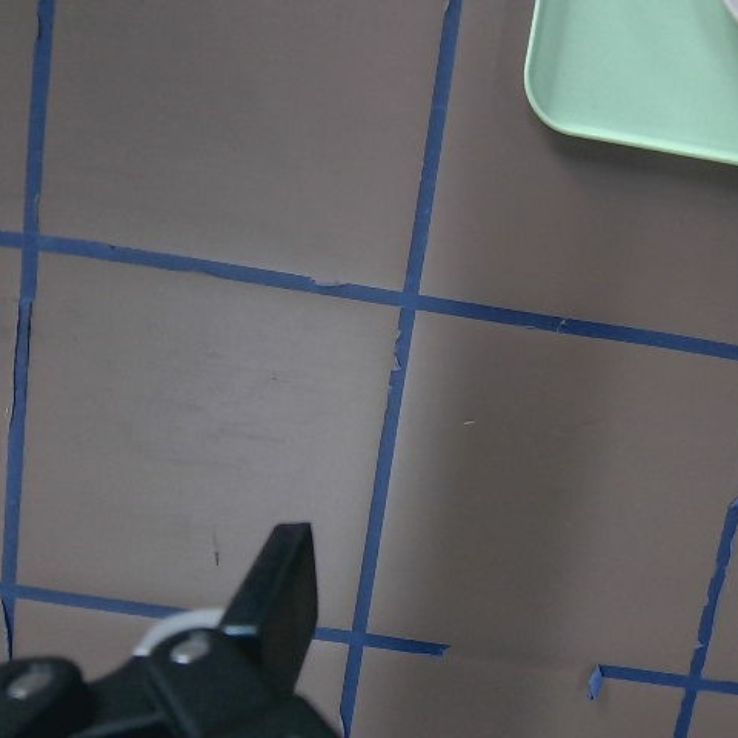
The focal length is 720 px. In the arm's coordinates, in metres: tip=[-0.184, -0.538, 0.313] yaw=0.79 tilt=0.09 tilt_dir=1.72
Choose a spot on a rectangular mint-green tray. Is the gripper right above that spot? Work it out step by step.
Rectangular mint-green tray: pixel (664, 76)
Going straight down, the gripper lands at: (481, 362)
Gap right in the picture ≈ 0.113 m
Gap up in the picture ≈ 0.173 m
Picture right, in the arm's axes = (cos(yaw), sin(yaw)) = (cos(0.79), sin(0.79)) = (0.704, 0.710)
Picture up, in the arm's axes = (-sin(yaw), cos(yaw)) = (-0.710, 0.704)
Move = gap right * picture right + gap up * picture up = 0.113 * (0.704, 0.710) + 0.173 * (-0.710, 0.704) = (-0.043, 0.202) m
Goal = tip + move = (-0.184, -0.538) + (-0.043, 0.202) = (-0.227, -0.336) m
Distance to move = sqrt((-0.043)^2 + 0.202^2) = 0.207 m
Lined up (within 0.02 m)? 0.207 >= 0.02, so no
